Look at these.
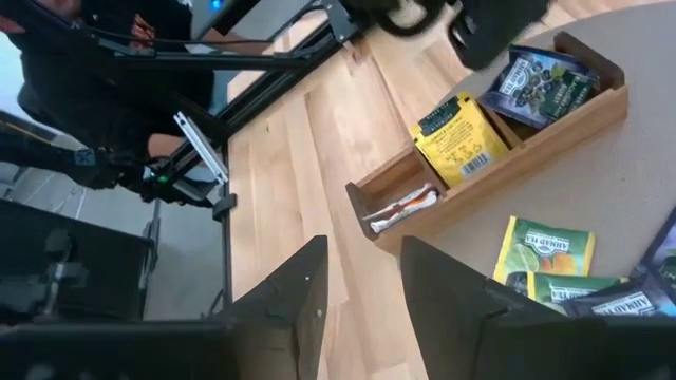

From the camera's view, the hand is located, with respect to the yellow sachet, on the left.
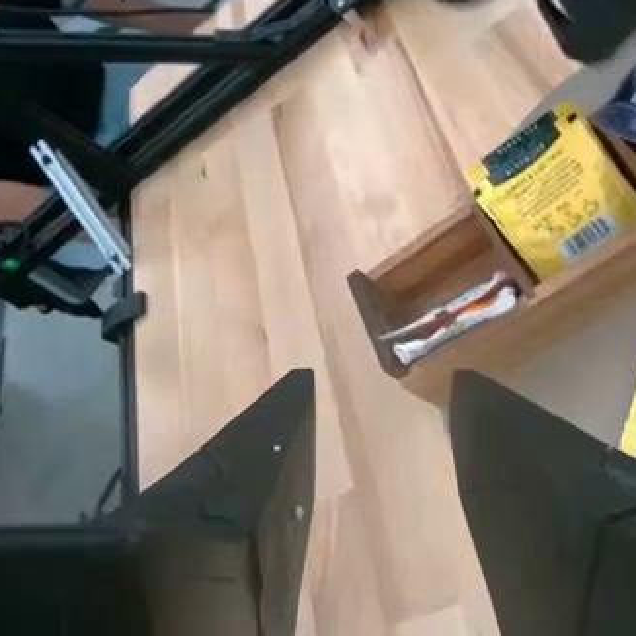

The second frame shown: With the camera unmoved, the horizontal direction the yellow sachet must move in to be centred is left.
